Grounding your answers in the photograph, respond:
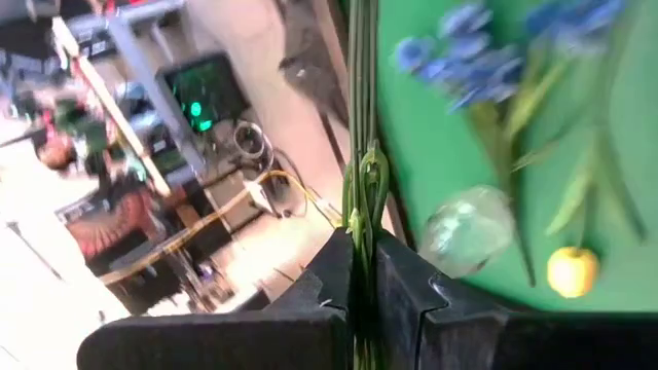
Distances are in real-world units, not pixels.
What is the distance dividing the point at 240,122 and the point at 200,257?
1244mm

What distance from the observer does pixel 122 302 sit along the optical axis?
8.390 feet

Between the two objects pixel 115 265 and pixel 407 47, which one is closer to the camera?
pixel 407 47

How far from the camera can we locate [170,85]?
2205 mm

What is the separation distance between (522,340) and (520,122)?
257 millimetres

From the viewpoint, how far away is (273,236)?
3862 mm

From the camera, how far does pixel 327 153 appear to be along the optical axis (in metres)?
2.13

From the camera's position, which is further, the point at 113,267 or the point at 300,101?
the point at 113,267

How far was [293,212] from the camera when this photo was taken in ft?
10.06

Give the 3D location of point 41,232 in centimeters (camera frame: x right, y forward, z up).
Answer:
(-257.1, 291.4, -39.2)

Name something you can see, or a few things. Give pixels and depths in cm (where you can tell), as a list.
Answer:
- yellow tulip bud (571, 272): 28.3 cm
- clear vase (468, 231)

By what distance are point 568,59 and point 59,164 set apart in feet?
10.83

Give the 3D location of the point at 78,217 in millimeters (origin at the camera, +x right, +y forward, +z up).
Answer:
(-2089, 2715, -238)

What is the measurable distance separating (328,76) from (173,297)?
270.6 cm

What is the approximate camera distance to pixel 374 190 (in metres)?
0.10

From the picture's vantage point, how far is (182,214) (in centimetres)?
270.5

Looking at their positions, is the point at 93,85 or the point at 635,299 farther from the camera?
the point at 93,85

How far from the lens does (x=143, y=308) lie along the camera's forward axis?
267.8 centimetres
